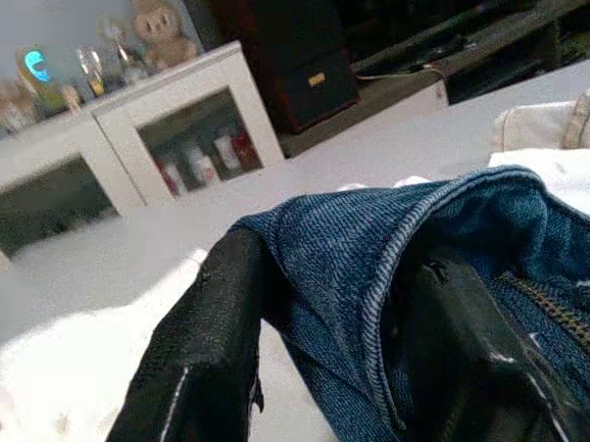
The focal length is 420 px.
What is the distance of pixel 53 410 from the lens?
0.30 meters

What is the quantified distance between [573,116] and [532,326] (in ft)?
1.07

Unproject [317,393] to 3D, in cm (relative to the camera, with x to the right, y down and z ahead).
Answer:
(0.5, 4.1, 9.7)

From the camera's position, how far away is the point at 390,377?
0.08 metres

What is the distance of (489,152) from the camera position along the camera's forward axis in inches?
17.10

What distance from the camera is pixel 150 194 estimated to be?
1.01 m

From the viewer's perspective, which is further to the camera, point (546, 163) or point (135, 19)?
point (135, 19)

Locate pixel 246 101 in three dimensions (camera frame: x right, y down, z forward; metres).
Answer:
(-0.121, -0.298, 1.043)

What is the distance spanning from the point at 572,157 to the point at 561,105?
0.07 m

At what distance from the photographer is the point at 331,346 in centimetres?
8.8

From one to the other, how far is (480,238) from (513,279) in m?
0.01

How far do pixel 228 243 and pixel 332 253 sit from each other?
0.02 metres

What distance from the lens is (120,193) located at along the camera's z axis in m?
0.98

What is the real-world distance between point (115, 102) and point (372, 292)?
99.3cm

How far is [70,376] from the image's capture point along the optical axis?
32.2 centimetres

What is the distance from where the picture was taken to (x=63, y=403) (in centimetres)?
30.1

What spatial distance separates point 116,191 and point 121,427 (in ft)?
3.29

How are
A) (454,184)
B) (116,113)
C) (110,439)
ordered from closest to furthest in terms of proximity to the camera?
(110,439), (454,184), (116,113)

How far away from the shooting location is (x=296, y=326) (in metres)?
0.10

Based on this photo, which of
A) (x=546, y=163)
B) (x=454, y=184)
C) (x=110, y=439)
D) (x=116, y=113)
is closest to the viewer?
(x=110, y=439)

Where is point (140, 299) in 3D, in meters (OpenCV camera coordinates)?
(-0.148, 0.076, 0.398)

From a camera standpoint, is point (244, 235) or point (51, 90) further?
point (51, 90)

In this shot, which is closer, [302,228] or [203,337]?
[203,337]
